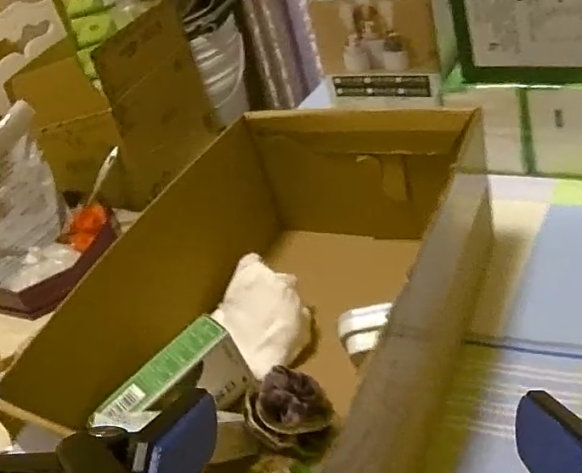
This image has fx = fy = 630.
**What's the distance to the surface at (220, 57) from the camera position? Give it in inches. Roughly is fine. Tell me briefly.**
The surface at (220, 57) has a depth from the camera of 65 inches.

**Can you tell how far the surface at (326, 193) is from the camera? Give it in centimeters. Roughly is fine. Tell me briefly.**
Relative to the camera, the surface at (326, 193) sits at a depth of 57 centimeters.

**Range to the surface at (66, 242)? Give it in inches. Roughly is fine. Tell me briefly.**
The surface at (66, 242) sits 47 inches from the camera.

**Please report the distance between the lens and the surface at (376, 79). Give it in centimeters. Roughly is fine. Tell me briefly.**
Along the camera's viewing axis, the surface at (376, 79) is 64 centimeters out.

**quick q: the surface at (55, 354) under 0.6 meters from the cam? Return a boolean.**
True

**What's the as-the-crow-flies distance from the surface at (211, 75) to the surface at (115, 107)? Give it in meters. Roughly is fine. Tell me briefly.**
Between the surface at (211, 75) and the surface at (115, 107), the distance is 0.45 meters.

